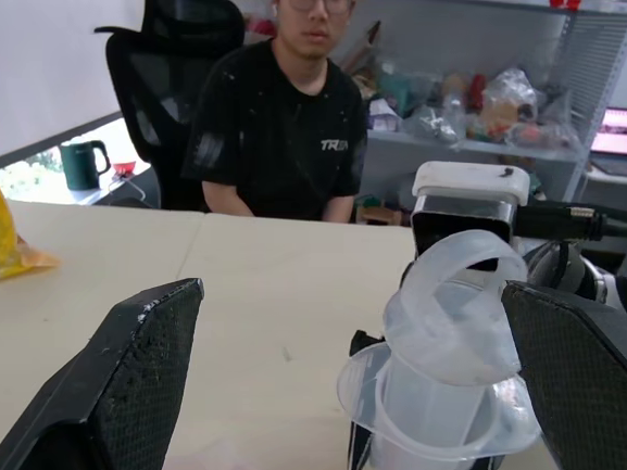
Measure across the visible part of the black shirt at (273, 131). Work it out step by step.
True size ≈ 37.7 cm
Endpoints: (199, 107), (362, 161)
Size in pixels = sqrt((362 - 199)^2 + (161 - 107)^2) = 172 px
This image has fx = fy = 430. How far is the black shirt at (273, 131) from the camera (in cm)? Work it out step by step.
Depth = focal length * true size / size in pixels = 430 * 37.7 / 172 = 94.3 cm
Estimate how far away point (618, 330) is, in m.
0.069
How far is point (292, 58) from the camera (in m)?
0.856
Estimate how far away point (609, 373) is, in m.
0.065
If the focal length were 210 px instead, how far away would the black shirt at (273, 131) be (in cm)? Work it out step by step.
Depth = focal length * true size / size in pixels = 210 * 37.7 / 172 = 46.0 cm
